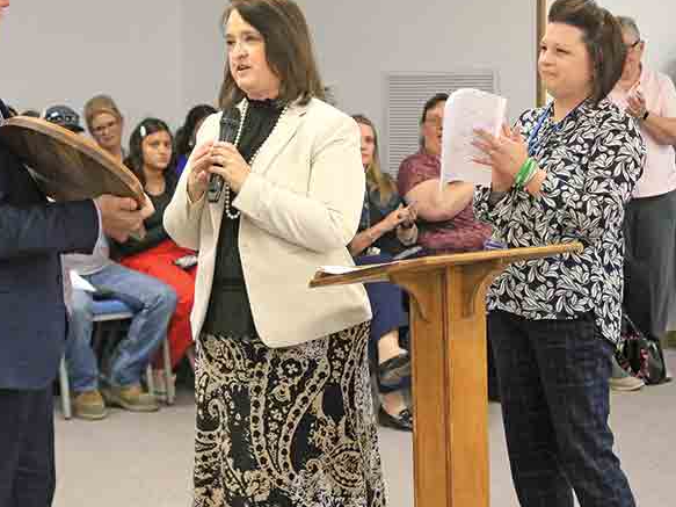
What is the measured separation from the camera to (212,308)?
129 inches

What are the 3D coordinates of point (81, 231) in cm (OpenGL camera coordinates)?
(-48, 4, -276)

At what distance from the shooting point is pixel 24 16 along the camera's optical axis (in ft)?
24.6

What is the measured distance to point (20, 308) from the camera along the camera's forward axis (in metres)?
2.72

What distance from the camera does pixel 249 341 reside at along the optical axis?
322cm

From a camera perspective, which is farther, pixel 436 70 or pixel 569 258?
pixel 436 70

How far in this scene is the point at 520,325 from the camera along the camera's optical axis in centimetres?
341

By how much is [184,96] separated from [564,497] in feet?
17.1

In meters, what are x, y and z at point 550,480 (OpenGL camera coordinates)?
(0.50, -0.54, -3.48)

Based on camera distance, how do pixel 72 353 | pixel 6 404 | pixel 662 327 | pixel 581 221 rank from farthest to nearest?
pixel 662 327 > pixel 72 353 > pixel 581 221 > pixel 6 404

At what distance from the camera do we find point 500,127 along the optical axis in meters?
3.16

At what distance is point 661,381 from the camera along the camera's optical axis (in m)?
7.26

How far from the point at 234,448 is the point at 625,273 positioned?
4261 millimetres

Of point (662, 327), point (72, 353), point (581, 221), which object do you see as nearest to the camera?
point (581, 221)

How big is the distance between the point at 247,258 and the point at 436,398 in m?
0.53

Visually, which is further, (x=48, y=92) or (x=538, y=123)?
(x=48, y=92)

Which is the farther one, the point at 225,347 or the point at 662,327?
the point at 662,327

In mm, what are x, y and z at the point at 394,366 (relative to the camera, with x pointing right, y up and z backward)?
(237, -470, -6149)

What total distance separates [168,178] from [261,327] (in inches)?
161

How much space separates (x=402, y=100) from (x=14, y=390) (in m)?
4.98

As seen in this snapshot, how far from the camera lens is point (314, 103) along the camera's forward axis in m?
3.32

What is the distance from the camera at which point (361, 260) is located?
360cm

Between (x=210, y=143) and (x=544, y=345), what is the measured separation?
2.88 ft
